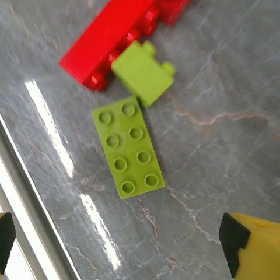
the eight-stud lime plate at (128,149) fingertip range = 64 millimetres
